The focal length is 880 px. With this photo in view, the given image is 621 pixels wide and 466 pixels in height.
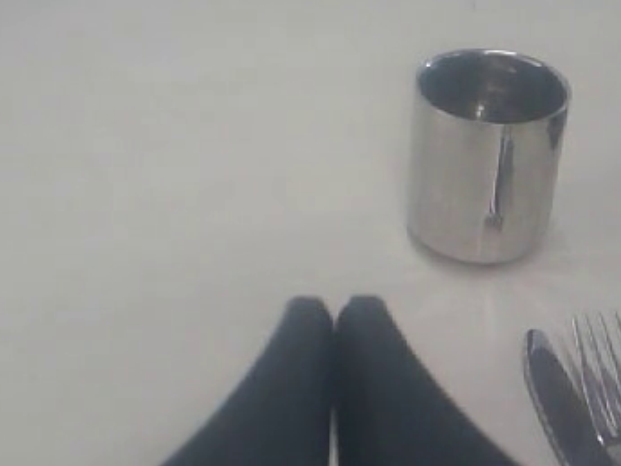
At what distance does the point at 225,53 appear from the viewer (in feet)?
1.87

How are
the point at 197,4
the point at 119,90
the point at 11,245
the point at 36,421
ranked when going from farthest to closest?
1. the point at 197,4
2. the point at 119,90
3. the point at 11,245
4. the point at 36,421

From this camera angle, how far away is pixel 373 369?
9.5cm

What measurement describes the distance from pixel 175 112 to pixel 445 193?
20.1 cm

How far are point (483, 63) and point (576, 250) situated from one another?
96mm

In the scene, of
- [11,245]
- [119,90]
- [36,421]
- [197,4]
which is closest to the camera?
[36,421]

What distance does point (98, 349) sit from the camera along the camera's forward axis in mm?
365

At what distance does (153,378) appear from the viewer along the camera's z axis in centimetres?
35.2

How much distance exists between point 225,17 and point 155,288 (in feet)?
0.93

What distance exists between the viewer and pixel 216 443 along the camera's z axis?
8.0 cm

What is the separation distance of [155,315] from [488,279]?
0.14 m

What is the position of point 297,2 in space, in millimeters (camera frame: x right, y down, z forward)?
(-9, -168, 634)

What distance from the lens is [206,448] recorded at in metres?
0.08

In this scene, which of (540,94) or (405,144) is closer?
(540,94)

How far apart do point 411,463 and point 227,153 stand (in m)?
0.41

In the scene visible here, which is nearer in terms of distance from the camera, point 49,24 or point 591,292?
point 591,292

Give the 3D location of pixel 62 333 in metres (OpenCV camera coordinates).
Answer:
(-0.101, 0.040, 0.372)

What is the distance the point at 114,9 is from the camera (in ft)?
2.05

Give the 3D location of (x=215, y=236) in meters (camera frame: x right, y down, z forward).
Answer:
(-0.045, 0.001, 0.420)

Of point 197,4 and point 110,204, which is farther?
point 197,4

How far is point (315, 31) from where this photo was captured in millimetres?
596

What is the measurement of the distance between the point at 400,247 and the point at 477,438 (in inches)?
13.10

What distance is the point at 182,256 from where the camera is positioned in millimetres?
409
